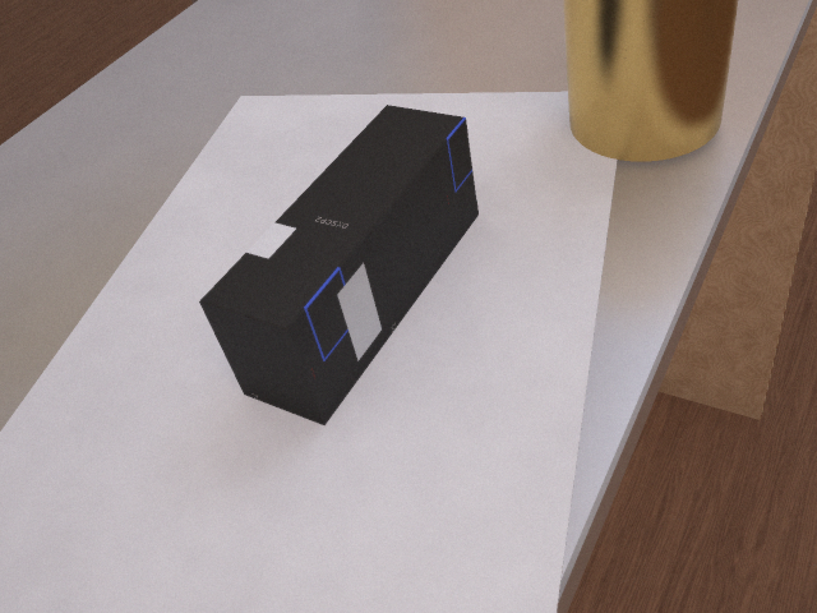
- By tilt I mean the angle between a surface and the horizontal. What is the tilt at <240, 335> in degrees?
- 90°.
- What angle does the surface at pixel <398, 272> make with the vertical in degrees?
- 0°.
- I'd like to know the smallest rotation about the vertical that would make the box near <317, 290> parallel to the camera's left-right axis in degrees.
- 60°.
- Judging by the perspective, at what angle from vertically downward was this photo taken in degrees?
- 46°.
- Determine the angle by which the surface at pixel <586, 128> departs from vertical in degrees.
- 2°.
